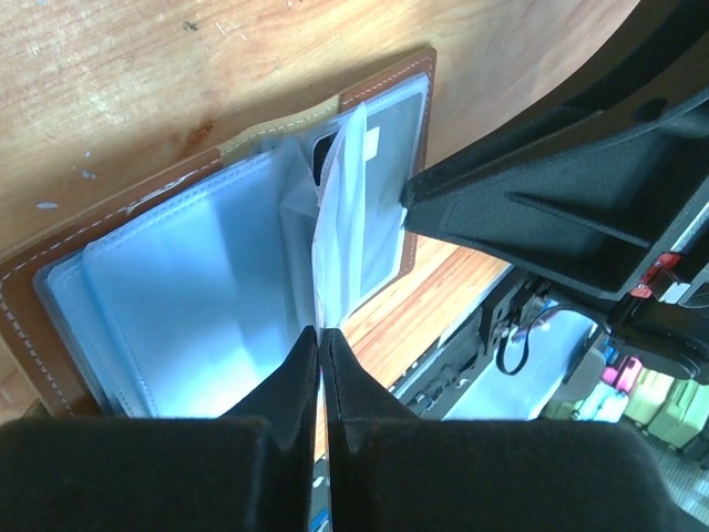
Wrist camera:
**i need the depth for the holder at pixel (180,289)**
12.5 cm.

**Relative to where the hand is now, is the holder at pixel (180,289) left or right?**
For the holder at pixel (180,289), it's left.

